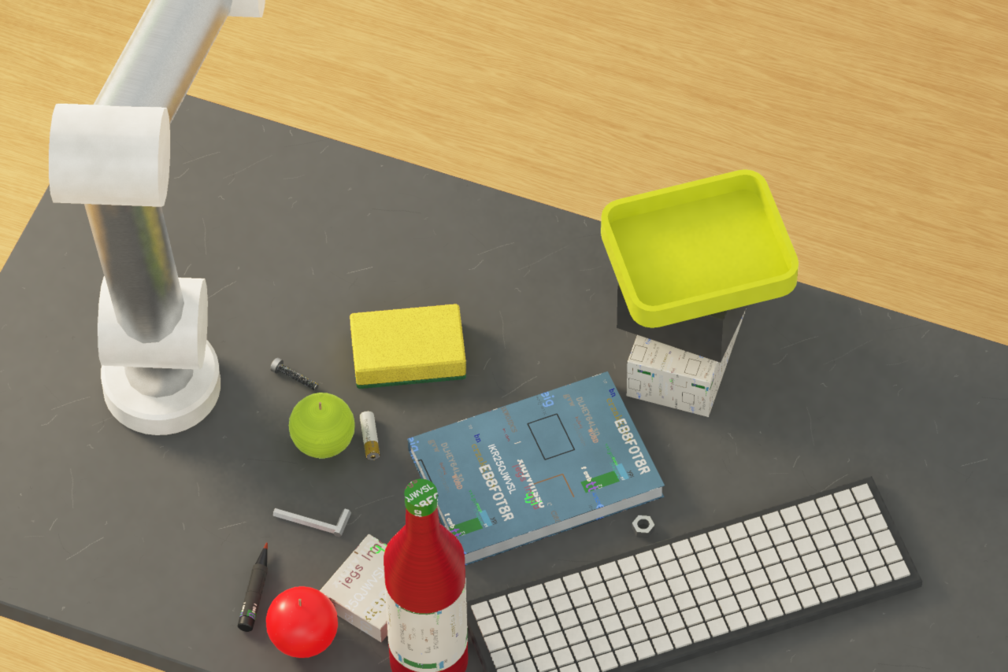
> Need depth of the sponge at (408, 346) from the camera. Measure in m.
roughly 4.25 m
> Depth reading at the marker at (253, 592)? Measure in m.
roughly 4.11 m
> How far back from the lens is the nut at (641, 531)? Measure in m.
roughly 4.15 m
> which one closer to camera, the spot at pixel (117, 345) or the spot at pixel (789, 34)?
the spot at pixel (117, 345)
